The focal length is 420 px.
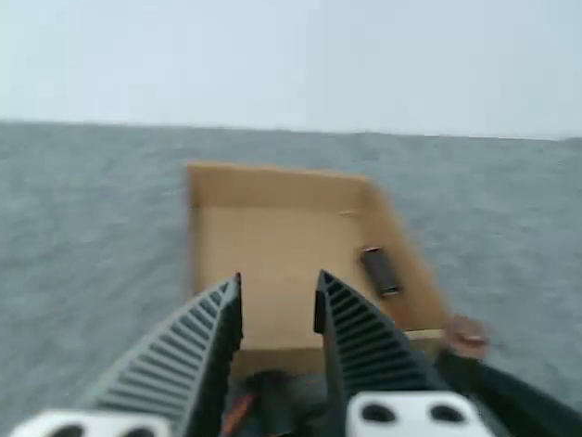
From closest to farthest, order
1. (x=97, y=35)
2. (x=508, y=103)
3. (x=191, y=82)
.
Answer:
(x=97, y=35) → (x=191, y=82) → (x=508, y=103)

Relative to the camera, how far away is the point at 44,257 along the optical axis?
0.256 metres

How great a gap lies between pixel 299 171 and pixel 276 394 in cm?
17.4

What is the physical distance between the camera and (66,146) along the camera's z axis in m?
0.331

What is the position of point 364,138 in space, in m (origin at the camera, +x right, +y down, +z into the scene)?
(0.077, -0.083, 0.437)

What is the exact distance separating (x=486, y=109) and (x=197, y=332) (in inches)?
21.77

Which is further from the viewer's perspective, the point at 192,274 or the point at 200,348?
the point at 192,274

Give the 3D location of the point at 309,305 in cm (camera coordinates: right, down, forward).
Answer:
(1.2, 5.6, 27.0)

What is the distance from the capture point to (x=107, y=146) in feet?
1.120

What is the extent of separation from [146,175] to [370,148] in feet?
0.721

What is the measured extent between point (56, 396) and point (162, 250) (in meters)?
0.104

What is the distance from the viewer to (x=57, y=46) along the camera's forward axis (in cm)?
33.6

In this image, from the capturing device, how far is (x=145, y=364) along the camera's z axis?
3.41 inches

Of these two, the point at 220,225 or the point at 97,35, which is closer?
the point at 220,225

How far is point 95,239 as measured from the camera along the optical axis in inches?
10.77

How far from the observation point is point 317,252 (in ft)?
0.999

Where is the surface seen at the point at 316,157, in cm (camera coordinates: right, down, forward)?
(2.4, -5.8, 39.4)

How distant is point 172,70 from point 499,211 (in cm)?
32.8

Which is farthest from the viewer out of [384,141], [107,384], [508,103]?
[508,103]

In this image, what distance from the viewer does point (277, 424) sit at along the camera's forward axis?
0.203 metres

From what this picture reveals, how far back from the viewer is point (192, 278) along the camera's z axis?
25.8 centimetres
